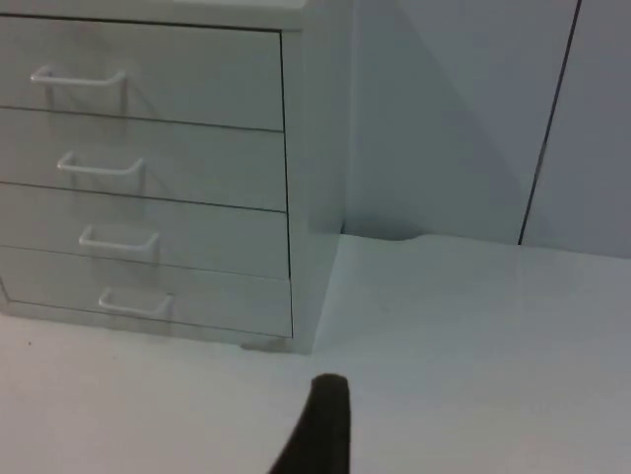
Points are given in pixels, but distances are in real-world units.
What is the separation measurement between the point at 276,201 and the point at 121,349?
24.9 centimetres

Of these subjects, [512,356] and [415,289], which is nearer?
[512,356]

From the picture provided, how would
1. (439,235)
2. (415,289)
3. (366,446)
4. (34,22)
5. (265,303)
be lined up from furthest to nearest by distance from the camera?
(439,235), (415,289), (265,303), (366,446), (34,22)

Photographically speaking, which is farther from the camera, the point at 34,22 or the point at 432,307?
the point at 432,307

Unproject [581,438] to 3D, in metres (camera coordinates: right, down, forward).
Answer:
(0.233, 0.161, 0.530)

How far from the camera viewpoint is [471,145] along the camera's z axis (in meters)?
0.699

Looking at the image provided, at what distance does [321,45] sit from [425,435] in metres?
0.343

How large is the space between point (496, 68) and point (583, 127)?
0.117 metres

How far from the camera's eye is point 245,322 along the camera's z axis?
1.958ft

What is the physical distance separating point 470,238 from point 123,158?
45.6 cm

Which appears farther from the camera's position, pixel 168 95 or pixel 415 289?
pixel 415 289

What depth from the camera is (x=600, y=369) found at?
1.951 feet

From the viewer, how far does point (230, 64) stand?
43.2 centimetres

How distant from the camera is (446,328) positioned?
0.642 m

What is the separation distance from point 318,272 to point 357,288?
0.092 m

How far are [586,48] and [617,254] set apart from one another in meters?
0.265

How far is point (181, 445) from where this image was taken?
1.723 ft

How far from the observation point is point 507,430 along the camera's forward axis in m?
0.537

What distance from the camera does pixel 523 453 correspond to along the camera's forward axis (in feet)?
1.699

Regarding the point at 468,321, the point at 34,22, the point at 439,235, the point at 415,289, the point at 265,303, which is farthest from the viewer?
the point at 439,235

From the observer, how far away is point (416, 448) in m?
0.521

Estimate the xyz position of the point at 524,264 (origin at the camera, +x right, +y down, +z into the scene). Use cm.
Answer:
(25.5, 1.2, 73.5)

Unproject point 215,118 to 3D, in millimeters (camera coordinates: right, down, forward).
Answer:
(-76, -104, 461)
